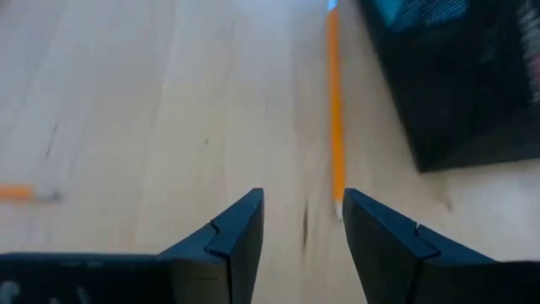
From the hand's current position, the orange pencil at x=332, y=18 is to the right.
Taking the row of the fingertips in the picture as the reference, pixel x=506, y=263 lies below it.
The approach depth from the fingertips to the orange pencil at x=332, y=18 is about 0.172 m.
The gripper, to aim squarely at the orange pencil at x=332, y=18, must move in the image up.
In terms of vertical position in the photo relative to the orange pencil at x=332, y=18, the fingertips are further down.
